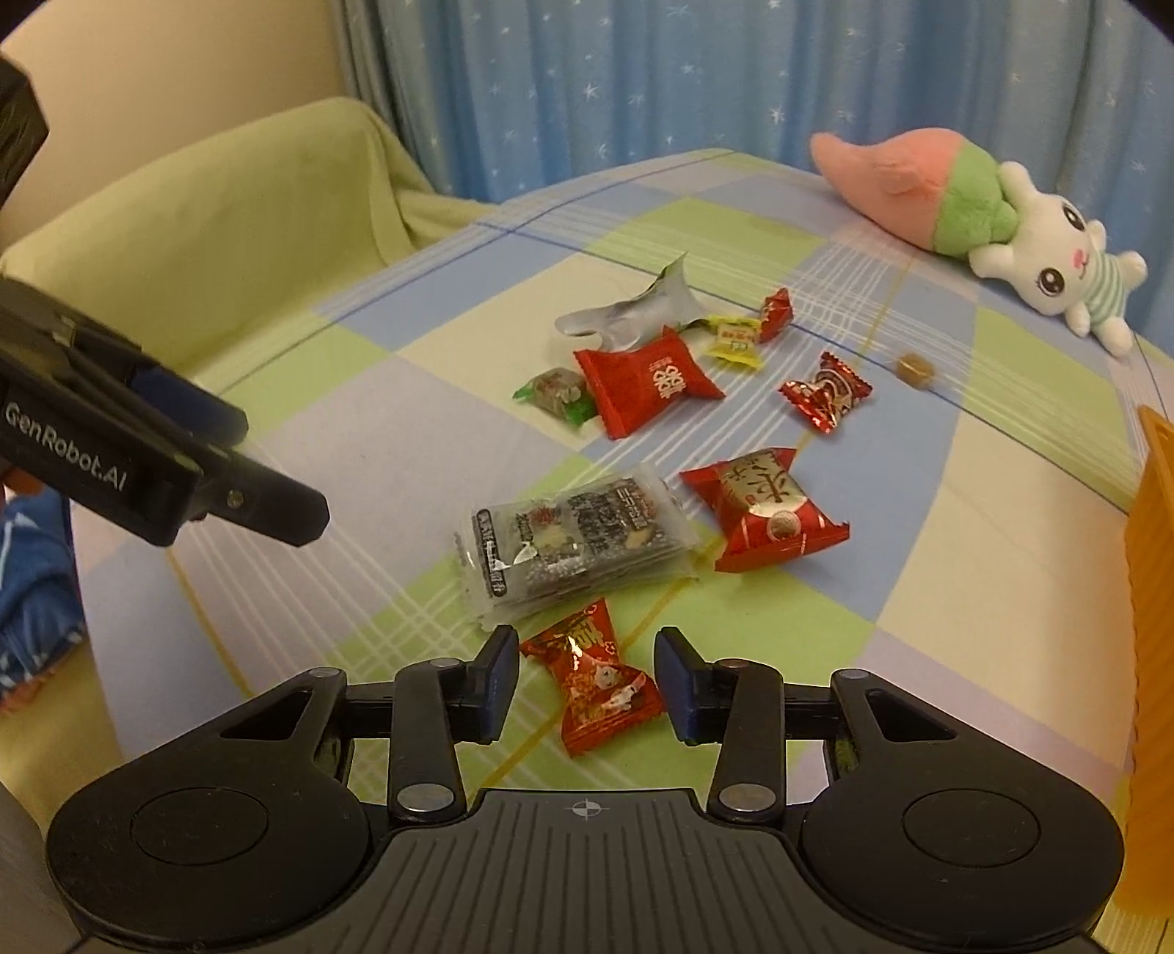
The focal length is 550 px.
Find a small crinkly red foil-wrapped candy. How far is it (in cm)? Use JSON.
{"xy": [768, 521], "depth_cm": 18.6}
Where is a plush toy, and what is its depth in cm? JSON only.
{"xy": [927, 187], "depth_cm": 35.0}
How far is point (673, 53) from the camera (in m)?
0.624
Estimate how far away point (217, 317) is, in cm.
93.7
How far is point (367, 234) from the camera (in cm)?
110.1
